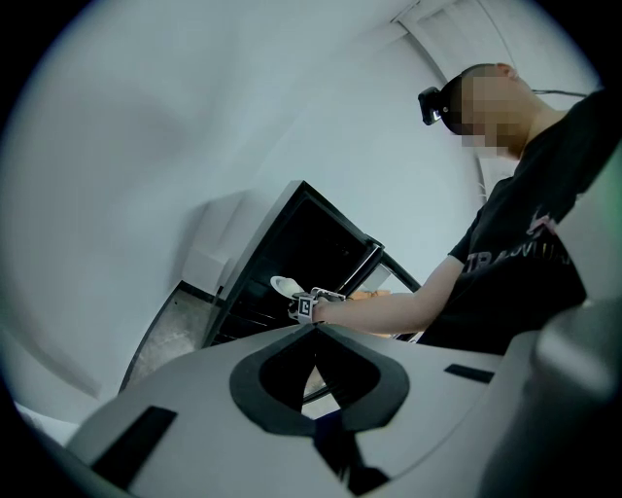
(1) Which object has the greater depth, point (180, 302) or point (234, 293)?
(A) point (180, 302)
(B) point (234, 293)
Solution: (A)
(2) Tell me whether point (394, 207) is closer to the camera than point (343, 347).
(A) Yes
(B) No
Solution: (B)
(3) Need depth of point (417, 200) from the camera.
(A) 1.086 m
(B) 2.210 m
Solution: (A)
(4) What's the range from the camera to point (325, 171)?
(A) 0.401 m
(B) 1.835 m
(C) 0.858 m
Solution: (C)
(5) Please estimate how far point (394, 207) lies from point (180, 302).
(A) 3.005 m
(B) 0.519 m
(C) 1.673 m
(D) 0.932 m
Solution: (C)
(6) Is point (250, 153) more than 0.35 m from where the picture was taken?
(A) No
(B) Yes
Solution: (B)
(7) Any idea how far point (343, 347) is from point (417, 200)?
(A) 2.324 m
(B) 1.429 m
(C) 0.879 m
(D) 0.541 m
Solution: (B)
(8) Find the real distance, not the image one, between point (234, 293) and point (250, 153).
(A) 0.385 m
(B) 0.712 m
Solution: (B)
